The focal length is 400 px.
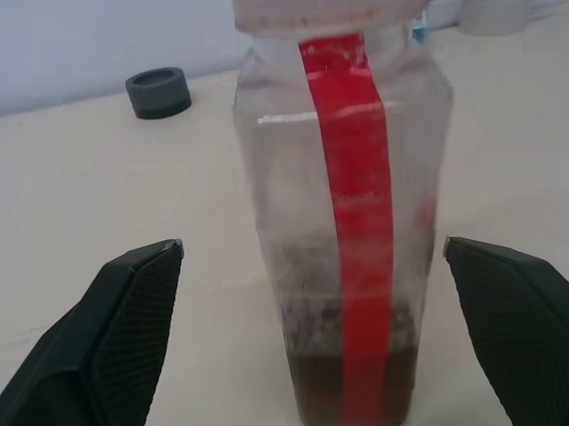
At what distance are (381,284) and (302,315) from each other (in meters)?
0.024

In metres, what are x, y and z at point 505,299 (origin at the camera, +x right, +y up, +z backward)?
(0.043, -0.017, -0.077)

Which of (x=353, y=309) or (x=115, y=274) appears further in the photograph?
(x=353, y=309)

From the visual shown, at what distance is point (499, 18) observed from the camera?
49.4 cm

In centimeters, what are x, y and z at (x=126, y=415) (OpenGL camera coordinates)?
(-2.7, -3.4, -6.6)

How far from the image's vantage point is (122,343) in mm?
66

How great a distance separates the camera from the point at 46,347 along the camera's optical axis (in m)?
0.060

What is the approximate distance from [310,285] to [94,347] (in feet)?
0.187

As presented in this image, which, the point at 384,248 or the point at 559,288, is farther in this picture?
the point at 384,248

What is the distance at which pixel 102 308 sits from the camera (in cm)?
6.6

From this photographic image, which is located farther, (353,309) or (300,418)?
(300,418)

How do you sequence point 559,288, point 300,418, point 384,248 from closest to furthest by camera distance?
point 559,288, point 384,248, point 300,418

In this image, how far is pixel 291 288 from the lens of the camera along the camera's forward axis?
0.351 ft

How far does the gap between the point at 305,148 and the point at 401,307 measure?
0.053 m

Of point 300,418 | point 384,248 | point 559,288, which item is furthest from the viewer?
point 300,418

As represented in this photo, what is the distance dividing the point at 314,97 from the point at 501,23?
53.9 centimetres

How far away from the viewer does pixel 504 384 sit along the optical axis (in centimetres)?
7.7

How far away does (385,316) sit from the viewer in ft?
0.350

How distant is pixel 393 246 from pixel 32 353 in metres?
0.075

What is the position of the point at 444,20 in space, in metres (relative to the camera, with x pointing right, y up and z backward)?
(0.228, 0.274, -0.555)

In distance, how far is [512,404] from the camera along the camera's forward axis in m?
0.075

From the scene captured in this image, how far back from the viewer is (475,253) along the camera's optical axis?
88 mm
